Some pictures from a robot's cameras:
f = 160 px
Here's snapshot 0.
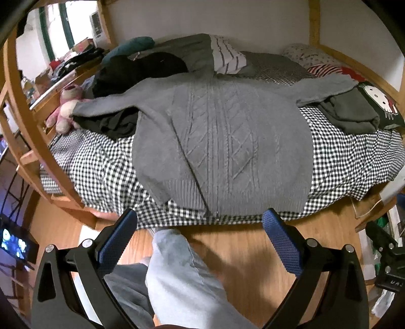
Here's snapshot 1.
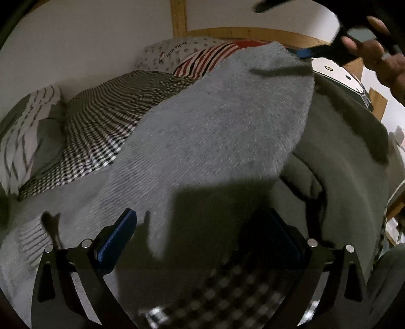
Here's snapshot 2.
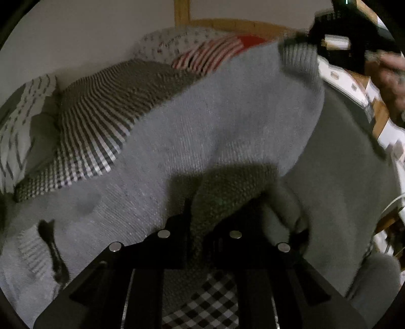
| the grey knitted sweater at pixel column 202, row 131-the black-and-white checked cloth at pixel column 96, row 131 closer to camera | The grey knitted sweater. |
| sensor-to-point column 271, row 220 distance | 0.119 metres. |
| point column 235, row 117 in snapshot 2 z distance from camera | 0.157 metres. |
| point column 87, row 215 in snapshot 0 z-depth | 0.740 metres. |
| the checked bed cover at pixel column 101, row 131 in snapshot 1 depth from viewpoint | 0.285 metres. |
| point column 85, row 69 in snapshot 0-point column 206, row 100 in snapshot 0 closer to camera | Point column 206, row 100 in snapshot 0. |
